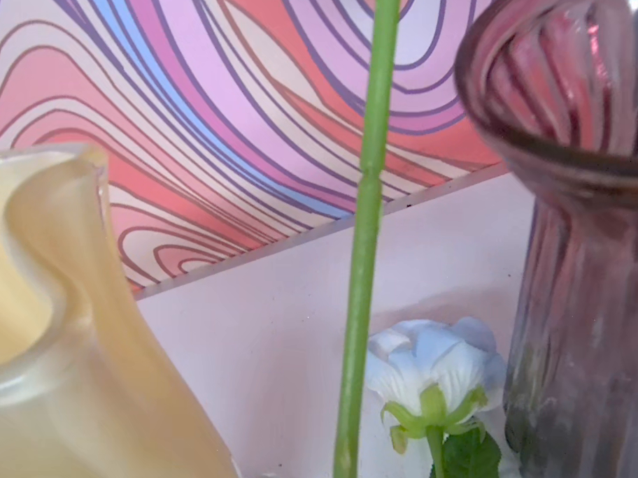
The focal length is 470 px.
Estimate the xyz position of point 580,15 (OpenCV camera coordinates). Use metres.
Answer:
(0.078, -0.061, 0.138)

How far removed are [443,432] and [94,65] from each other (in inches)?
14.17

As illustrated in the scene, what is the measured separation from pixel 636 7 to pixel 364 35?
0.265 meters

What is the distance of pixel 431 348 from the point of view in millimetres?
248

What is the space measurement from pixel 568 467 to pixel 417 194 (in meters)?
0.303

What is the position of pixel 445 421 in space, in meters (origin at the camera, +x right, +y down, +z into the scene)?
(0.071, 0.095, 0.251)

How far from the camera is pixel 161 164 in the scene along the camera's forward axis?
0.442 meters

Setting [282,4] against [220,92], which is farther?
[220,92]

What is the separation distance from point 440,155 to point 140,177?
0.279 m

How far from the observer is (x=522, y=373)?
0.622ft

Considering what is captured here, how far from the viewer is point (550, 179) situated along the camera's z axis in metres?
0.091

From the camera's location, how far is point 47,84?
398 mm

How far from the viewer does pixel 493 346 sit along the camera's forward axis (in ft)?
0.863

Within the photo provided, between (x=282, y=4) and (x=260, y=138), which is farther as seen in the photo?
(x=260, y=138)

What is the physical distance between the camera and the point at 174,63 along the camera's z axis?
1.283 feet

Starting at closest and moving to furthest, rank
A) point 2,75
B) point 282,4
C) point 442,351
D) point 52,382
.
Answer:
point 52,382
point 442,351
point 282,4
point 2,75

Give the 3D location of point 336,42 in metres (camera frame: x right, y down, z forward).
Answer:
(0.015, -0.143, 0.381)

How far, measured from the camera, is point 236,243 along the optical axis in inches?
19.51

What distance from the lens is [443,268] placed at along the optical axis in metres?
0.362

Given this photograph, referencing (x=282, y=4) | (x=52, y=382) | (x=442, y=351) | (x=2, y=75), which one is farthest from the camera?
(x=2, y=75)

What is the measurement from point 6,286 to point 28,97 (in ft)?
0.903

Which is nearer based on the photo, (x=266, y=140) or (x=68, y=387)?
(x=68, y=387)

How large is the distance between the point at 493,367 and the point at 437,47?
248 millimetres
